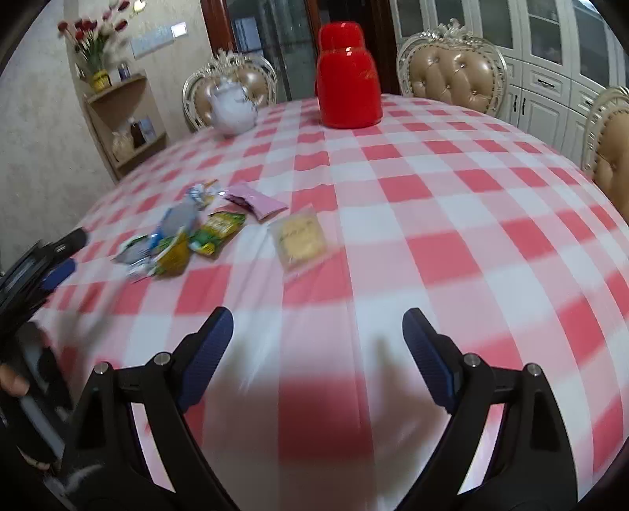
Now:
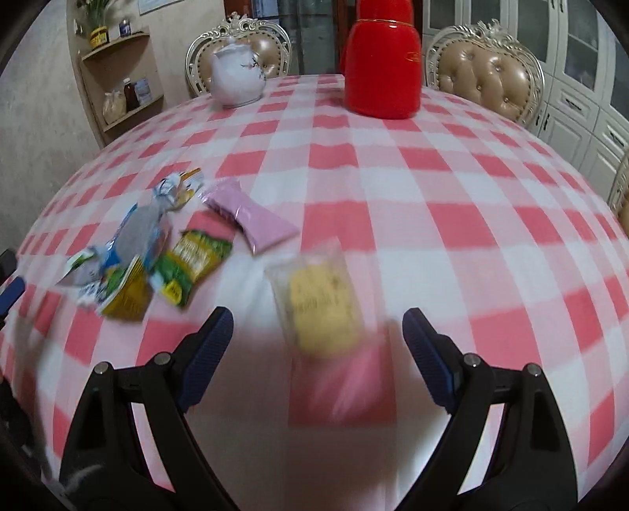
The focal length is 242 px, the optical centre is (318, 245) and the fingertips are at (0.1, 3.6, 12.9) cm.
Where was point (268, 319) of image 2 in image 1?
[270, 255]
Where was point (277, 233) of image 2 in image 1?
[275, 207]
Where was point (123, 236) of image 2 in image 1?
[167, 222]
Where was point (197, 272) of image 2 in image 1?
[224, 233]
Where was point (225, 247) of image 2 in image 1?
[242, 218]
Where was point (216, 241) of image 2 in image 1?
[235, 214]
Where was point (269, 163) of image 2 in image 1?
[266, 172]
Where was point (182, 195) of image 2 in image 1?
[206, 198]
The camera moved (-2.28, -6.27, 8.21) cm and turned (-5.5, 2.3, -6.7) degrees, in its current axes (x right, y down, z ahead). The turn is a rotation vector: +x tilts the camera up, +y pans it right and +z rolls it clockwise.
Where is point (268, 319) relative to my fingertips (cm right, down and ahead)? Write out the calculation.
Same point in image 1: (270, 255)
Lens distortion: small
With the camera's turn undone = (270, 255) rotated by (5.5, -2.3, 6.7) degrees = (260, 225)
Parallax in y = 225 - 319 = -94 px
Pixels from centre = 225 - 245 = -20 px
Depth = (focal length × move down - pixels from centre × move ahead) / parallax = (242 × (-6.27) - (-20) × 8.21) / (-94) = (-1517.34 - (-164.2)) / (-94) = -1353.14 / (-94) = 14.4 cm
Right of the camera ≈ -3.2 cm
Down from the camera ≈ 4.7 cm
Offset = (right, down, depth) - fingertips = (-3.2, 4.7, 14.4) - (0.1, 3.6, 12.9) = (-3.3, 1.1, 1.5) cm
Between the fingers? maybe
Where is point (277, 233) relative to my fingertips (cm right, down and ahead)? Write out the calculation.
Same point in image 1: (275, 207)
Lens distortion: small
With the camera's turn undone = (275, 207) rotated by (5.5, -2.3, 6.7) degrees = (270, 177)
Parallax in y = 177 - 233 = -56 px
Pixels from centre = 177 - 245 = -68 px
Depth = (focal length × move down - pixels from centre × move ahead) / parallax = (242 × (-6.27) - (-68) × 8.21) / (-56) = (-1517.34 - (-558.28)) / (-56) = -959.06 / (-56) = 17.1 cm
Right of the camera = (x - centre x) × depth / focal length = (277 - 318) × 17.1 / 242 = -2.9 cm
Down from the camera = (y - centre y) × depth / focal length = (233 - 245) × 17.1 / 242 = -0.8 cm
Offset = (right, down, depth) - fingertips = (-2.9, -0.8, 17.1) - (0.1, 3.6, 12.9) = (-3.0, -4.4, 4.2) cm
Between the fingers? no
